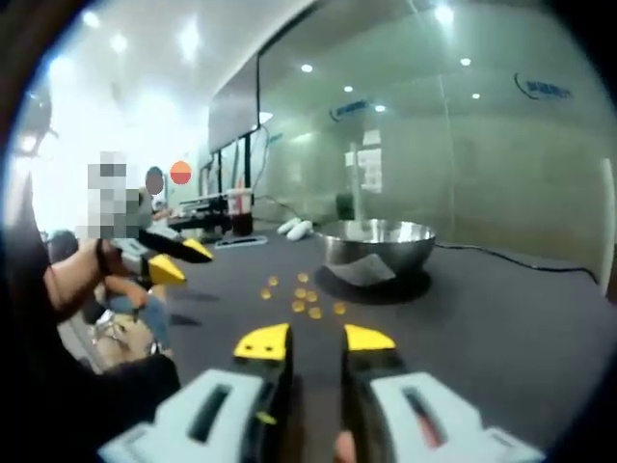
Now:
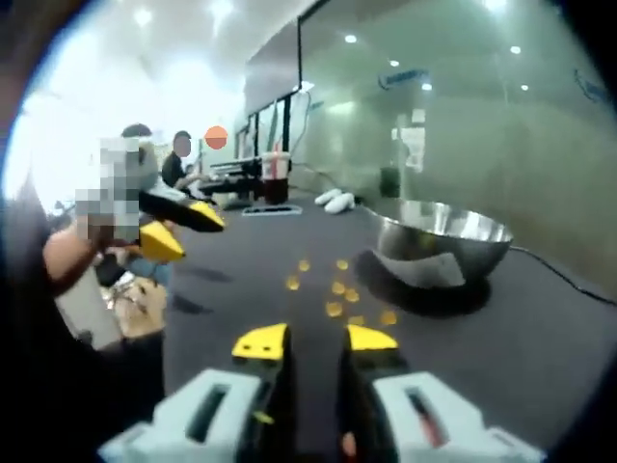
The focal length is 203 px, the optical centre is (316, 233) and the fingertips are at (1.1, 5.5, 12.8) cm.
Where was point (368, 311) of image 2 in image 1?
[324, 306]
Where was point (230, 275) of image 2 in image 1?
[215, 295]
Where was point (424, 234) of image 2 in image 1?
[360, 244]
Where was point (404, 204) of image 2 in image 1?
[345, 224]
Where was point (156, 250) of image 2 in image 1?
[162, 276]
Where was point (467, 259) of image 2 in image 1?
[397, 258]
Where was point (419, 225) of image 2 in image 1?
[360, 238]
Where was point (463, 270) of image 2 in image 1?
[392, 266]
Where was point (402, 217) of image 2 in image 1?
[345, 234]
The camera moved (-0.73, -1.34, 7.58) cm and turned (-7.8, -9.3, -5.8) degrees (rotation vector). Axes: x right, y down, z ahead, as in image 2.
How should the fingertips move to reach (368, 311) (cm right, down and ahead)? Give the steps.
In image 1: (324, 306)
Lens distortion: too large to triangulate
Depth by eye ≈ 18.8 cm
Right of the camera ≈ 5.2 cm
Down from the camera ≈ 7.8 cm
From the fingertips = (right, down, depth) - fingertips = (5.2, 7.8, 18.8) - (1.1, 5.5, 12.8) = (4.1, 2.3, 6.0) cm
Would the fingertips close on that exact spot? no
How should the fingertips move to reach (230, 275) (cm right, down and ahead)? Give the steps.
In image 1: (215, 295)
Lens distortion: too large to triangulate
Depth by eye ≈ 24.4 cm
Right of the camera ≈ -11.2 cm
Down from the camera ≈ 5.5 cm
From the fingertips = (right, down, depth) - fingertips = (-11.2, 5.5, 24.4) - (1.1, 5.5, 12.8) = (-12.3, 0.0, 11.6) cm
Would the fingertips close on that exact spot? no
